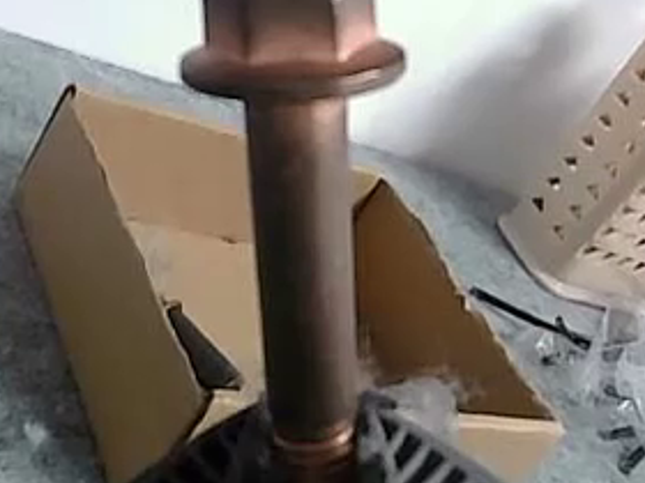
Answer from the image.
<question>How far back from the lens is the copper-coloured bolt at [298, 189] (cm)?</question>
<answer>10</answer>
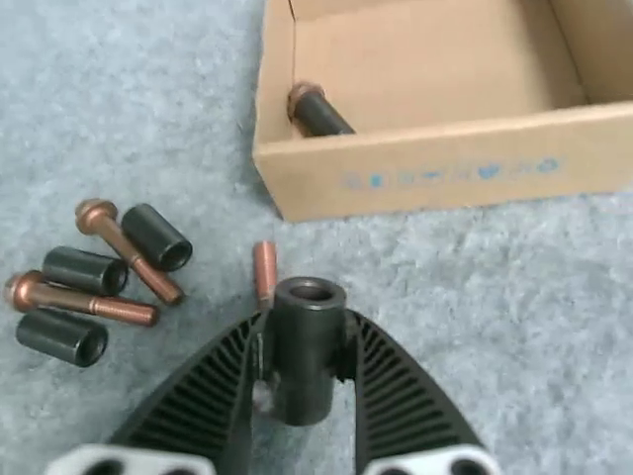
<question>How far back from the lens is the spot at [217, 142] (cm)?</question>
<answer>24</answer>
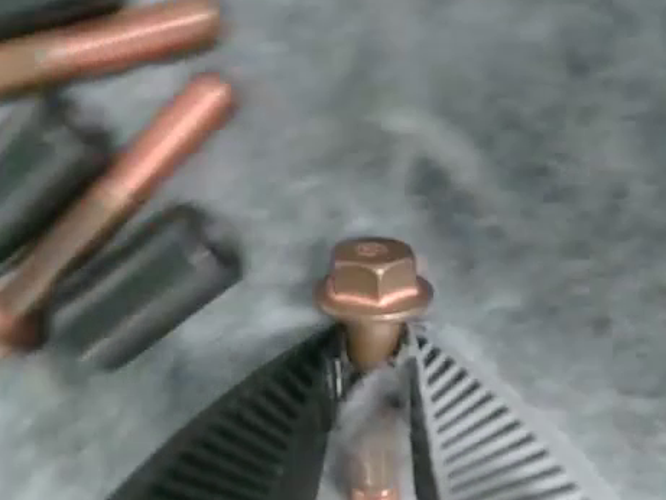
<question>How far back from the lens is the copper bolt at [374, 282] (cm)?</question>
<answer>10</answer>
